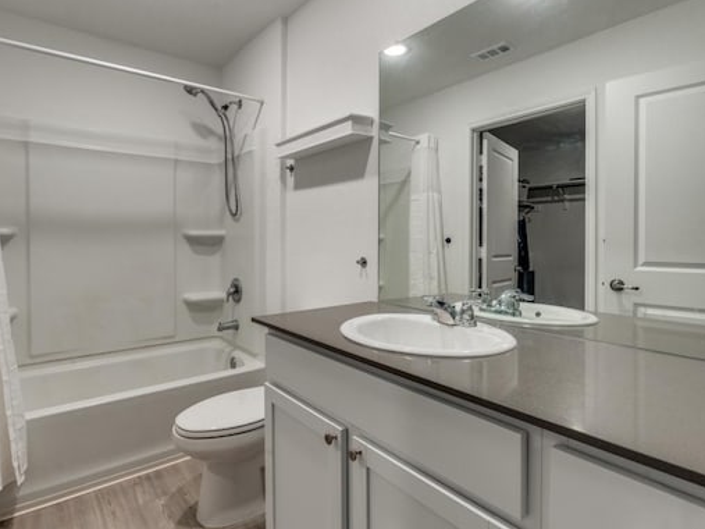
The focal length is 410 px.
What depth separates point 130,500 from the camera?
1837 mm

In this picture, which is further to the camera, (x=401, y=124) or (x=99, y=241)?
(x=99, y=241)

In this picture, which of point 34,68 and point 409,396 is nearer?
point 409,396

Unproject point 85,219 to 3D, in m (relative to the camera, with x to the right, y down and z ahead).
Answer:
(-1.67, -0.28, 2.49)

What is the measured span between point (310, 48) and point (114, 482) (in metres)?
2.40

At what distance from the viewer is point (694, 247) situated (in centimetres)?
105

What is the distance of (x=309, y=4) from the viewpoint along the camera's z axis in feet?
7.03

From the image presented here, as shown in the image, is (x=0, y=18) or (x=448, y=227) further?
(x=0, y=18)

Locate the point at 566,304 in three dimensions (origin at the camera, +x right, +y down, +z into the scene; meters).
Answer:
(0.65, 0.12, 1.30)

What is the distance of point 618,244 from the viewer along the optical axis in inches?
46.3

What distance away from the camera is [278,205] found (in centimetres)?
242

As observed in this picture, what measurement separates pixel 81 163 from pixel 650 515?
9.73ft

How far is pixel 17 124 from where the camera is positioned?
7.34 feet

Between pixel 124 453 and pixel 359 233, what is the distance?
5.20 feet

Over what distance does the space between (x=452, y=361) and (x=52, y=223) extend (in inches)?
98.8

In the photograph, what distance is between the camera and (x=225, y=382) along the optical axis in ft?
7.52

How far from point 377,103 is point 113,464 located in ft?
6.94

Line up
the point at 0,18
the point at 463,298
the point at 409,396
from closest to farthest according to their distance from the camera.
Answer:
the point at 409,396 < the point at 463,298 < the point at 0,18

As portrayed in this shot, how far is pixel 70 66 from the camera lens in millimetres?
2400

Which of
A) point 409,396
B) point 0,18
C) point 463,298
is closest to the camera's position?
point 409,396

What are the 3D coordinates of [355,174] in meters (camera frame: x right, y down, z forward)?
(0.01, -0.43, 1.94)

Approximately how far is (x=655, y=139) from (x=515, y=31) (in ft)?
1.90

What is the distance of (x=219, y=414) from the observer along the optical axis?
1746 millimetres
